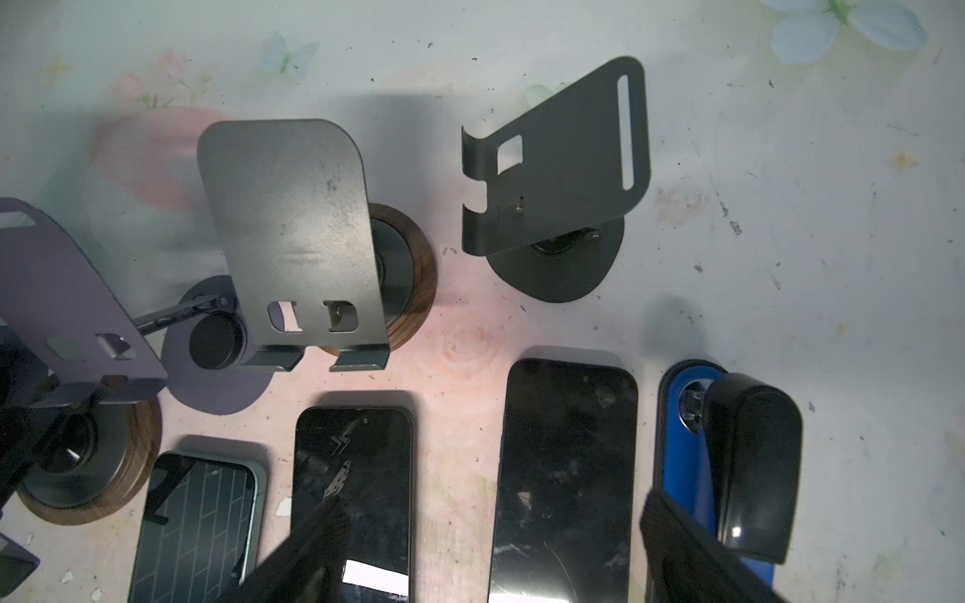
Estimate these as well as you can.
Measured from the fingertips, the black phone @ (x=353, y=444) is 13 cm away.
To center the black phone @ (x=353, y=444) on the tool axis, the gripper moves 8 cm left and 7 cm down.
